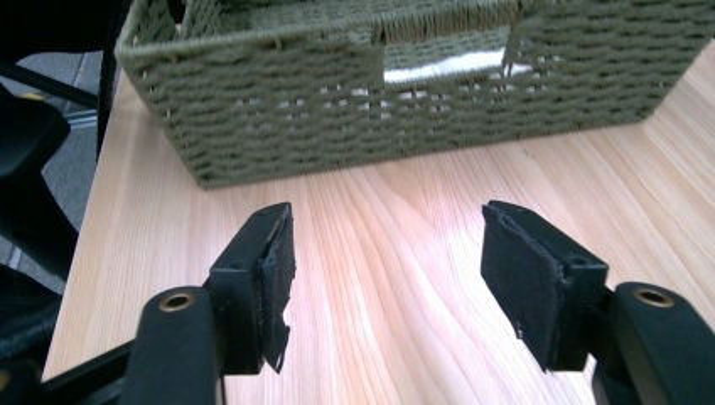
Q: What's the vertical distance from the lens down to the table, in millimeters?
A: about 229 mm
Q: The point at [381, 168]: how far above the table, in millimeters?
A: about 0 mm
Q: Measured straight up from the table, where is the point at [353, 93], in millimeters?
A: about 67 mm
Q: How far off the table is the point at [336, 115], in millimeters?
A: about 51 mm
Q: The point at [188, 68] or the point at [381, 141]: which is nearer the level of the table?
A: the point at [381, 141]
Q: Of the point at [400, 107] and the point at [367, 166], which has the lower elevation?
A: the point at [367, 166]
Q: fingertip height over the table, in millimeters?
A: about 130 mm
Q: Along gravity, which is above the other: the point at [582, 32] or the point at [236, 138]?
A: the point at [582, 32]
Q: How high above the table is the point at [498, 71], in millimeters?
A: about 68 mm
